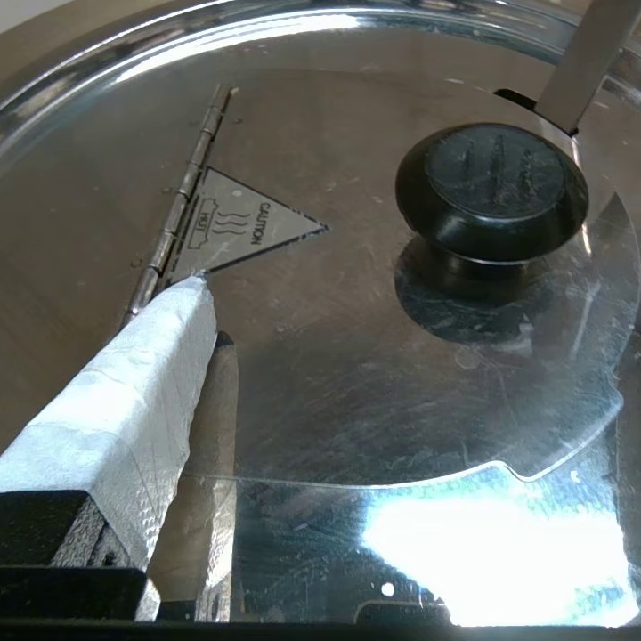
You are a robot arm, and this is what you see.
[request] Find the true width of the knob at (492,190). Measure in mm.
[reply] approximately 44 millimetres
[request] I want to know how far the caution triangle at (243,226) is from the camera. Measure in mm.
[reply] approximately 153 millimetres
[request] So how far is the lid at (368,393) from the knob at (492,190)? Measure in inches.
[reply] approximately 2.1 inches
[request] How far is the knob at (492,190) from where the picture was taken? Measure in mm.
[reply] approximately 127 millimetres
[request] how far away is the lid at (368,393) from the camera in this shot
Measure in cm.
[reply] approximately 12.6 centimetres
